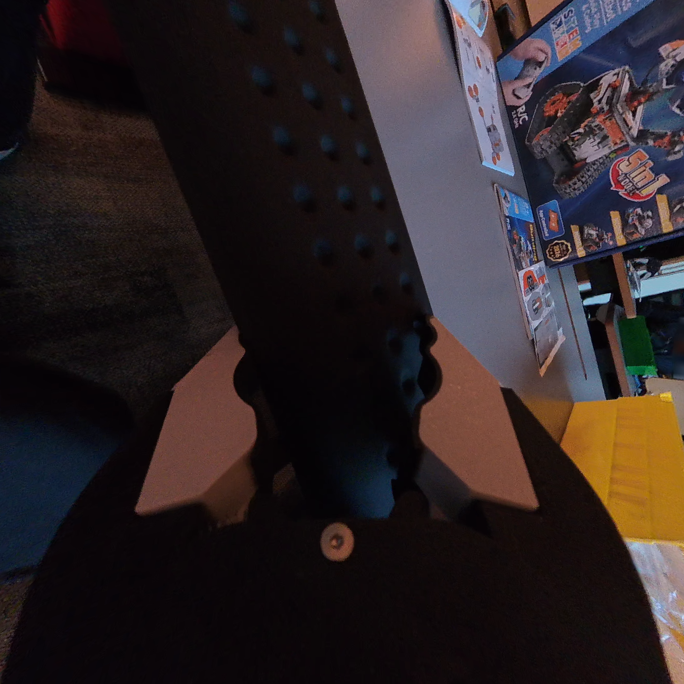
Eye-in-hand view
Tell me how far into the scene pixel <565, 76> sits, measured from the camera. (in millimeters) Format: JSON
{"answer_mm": 380}
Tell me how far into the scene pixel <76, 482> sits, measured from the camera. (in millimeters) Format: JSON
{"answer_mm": 210}
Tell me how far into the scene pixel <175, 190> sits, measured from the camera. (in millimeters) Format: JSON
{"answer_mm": 774}
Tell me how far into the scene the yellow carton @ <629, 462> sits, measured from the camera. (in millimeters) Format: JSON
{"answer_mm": 285}
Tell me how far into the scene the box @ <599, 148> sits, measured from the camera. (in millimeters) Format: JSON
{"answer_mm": 378}
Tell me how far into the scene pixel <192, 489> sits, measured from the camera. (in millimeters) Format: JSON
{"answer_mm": 62}
